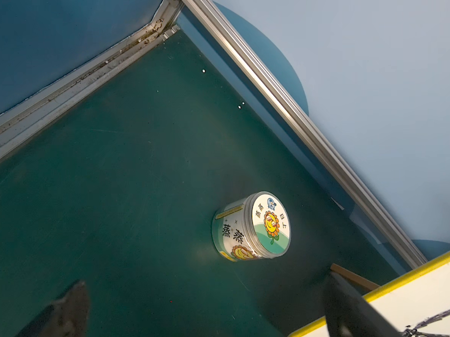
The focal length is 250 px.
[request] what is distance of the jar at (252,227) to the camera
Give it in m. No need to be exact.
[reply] I'd estimate 0.33 m.
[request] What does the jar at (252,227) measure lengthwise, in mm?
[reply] 115 mm or so.
